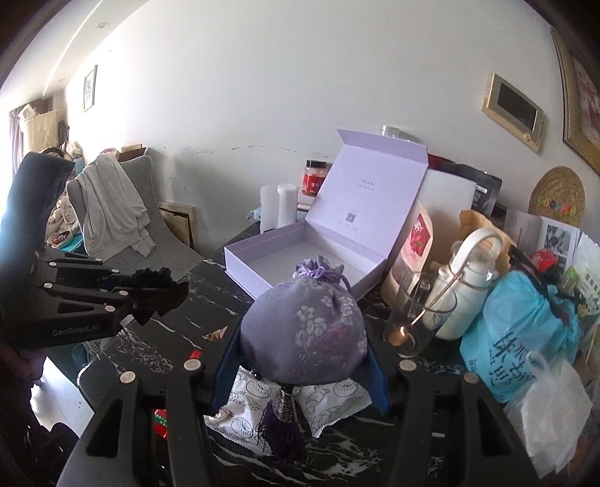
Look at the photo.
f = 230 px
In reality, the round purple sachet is 2.2 in wide.
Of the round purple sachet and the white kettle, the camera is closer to the round purple sachet.
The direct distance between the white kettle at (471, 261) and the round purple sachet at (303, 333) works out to 12.2 in.
